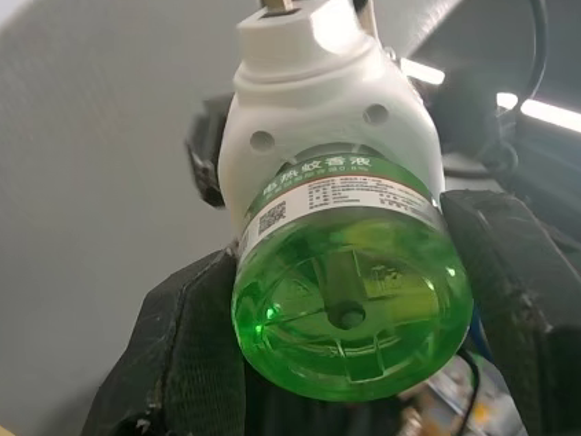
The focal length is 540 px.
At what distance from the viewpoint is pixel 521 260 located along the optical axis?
7.2 centimetres

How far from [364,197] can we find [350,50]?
0.05m

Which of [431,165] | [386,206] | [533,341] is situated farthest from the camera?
[431,165]

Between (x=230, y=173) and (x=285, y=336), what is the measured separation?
46 mm

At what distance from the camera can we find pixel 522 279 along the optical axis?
0.221ft

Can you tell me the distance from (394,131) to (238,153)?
3.7 cm

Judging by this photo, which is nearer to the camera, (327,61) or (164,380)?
(164,380)

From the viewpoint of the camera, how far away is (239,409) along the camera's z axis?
0.10 m

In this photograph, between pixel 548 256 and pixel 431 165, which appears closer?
pixel 548 256

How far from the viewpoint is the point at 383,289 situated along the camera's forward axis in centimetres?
9.8

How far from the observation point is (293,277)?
0.10 metres

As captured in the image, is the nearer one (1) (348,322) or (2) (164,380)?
(2) (164,380)

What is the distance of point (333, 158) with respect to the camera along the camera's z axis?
10.9 centimetres

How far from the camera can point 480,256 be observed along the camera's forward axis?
8.3 centimetres

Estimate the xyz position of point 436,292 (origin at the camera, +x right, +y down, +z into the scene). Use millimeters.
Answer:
(26, 13, 96)

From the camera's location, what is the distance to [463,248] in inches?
3.63

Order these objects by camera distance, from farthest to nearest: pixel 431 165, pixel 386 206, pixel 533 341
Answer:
pixel 431 165, pixel 386 206, pixel 533 341

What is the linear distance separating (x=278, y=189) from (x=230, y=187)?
0.03 meters

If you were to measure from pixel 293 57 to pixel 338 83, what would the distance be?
12 millimetres

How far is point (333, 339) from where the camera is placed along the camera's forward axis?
0.337 feet

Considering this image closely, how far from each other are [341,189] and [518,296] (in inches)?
1.58

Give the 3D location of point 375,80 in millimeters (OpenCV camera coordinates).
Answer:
(20, -31, 123)

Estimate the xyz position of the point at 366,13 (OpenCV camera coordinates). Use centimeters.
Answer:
(3.0, -8.0, 21.1)
